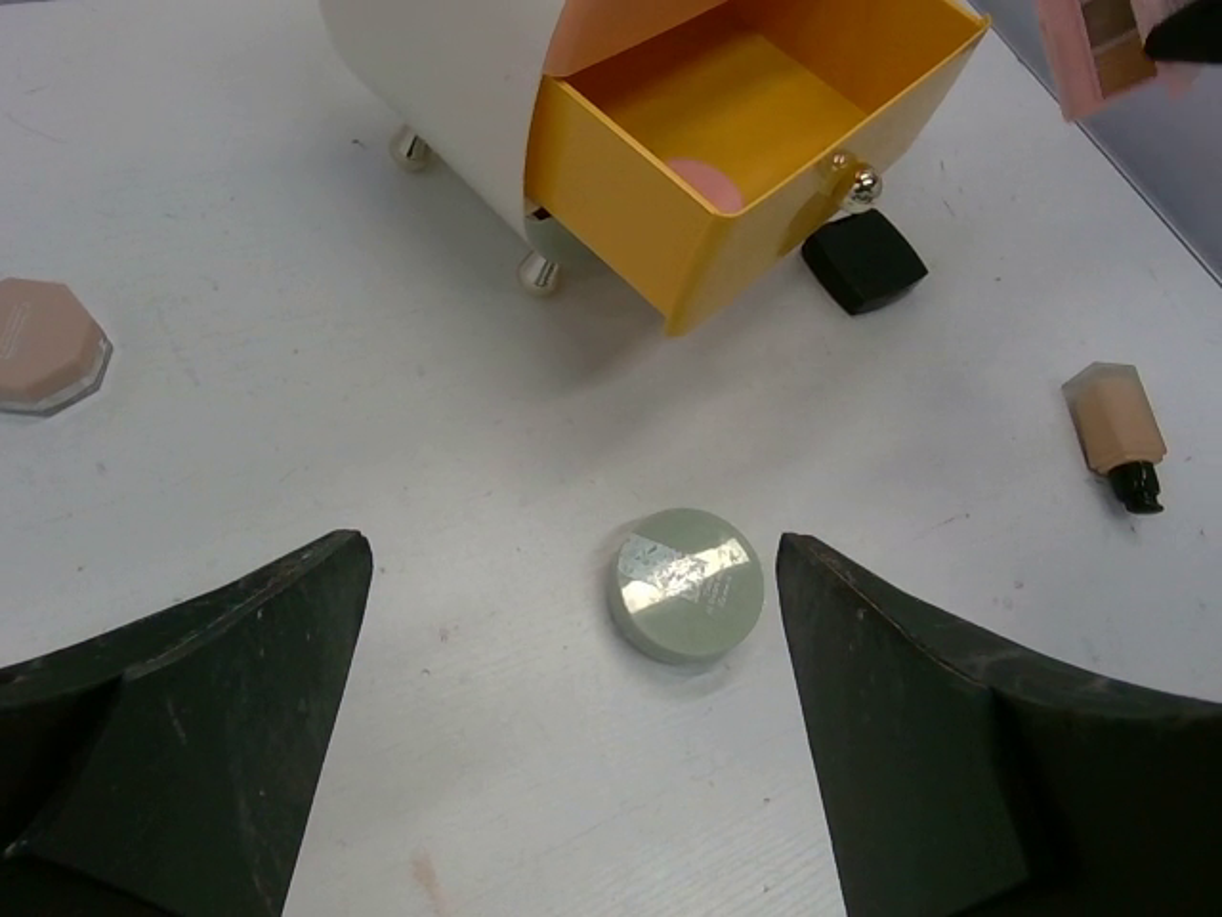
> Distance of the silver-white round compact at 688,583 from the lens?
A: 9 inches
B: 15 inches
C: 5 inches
B: 15 inches
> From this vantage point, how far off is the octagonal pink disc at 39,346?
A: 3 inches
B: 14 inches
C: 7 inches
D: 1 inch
B: 14 inches
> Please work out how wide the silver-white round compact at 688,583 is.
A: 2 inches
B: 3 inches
B: 3 inches
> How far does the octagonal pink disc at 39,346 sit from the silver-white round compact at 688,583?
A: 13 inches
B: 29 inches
A: 13 inches
